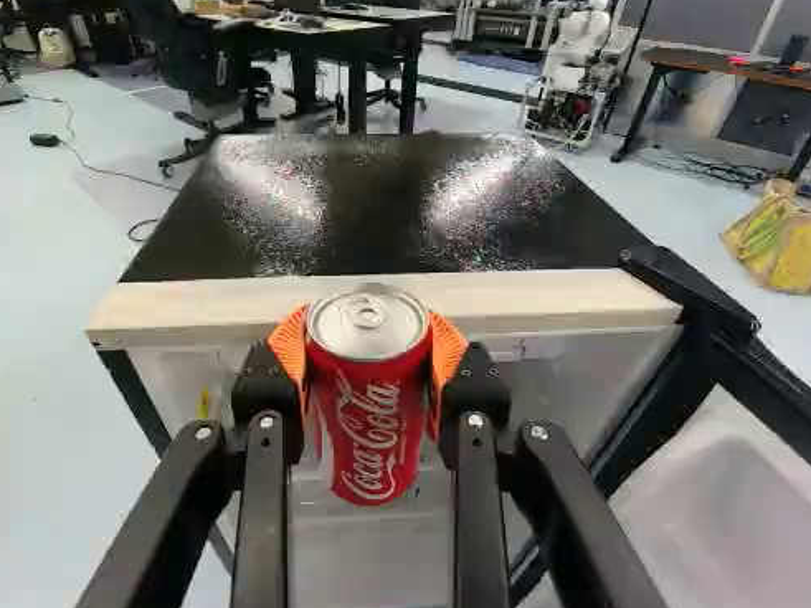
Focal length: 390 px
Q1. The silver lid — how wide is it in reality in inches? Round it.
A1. Something like 2in.

